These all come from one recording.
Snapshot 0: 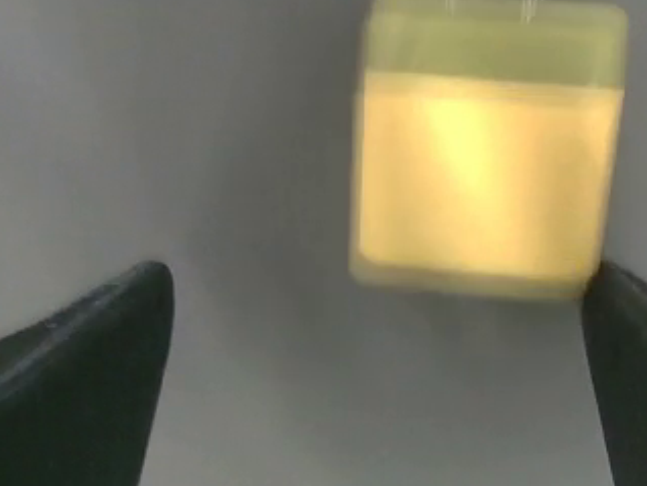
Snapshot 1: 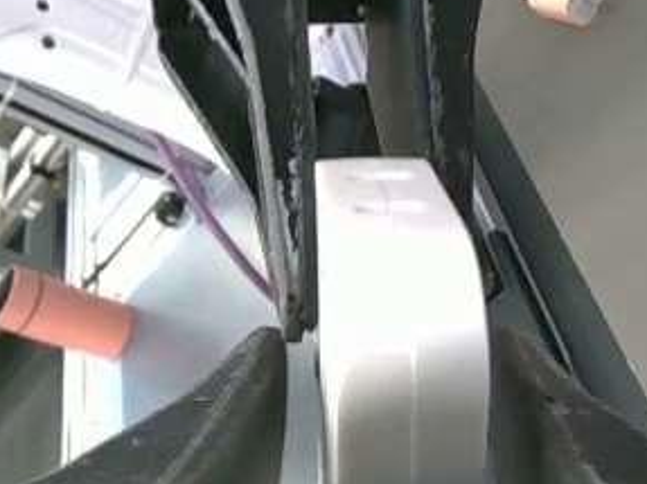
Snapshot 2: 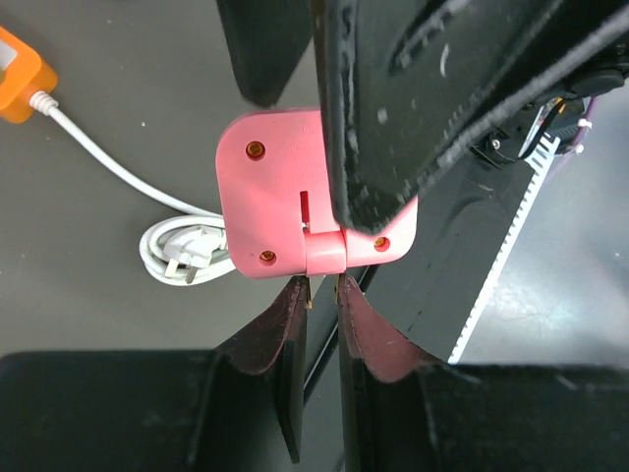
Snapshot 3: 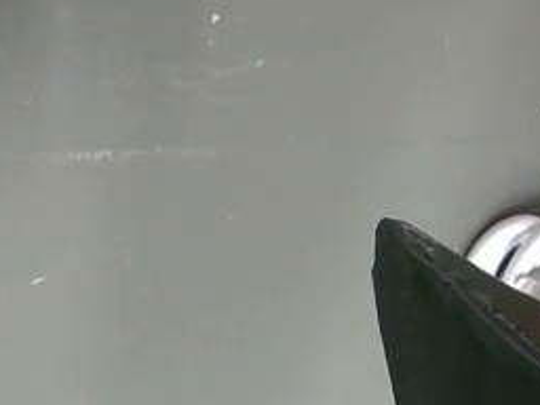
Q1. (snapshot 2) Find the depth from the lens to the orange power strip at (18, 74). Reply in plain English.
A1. It's about 247 mm away.

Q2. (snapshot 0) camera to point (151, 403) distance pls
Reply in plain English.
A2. Looks like 141 mm.

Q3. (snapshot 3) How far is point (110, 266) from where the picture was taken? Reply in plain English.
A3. About 250 mm.

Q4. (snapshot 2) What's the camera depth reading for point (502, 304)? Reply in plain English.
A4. Its depth is about 405 mm.

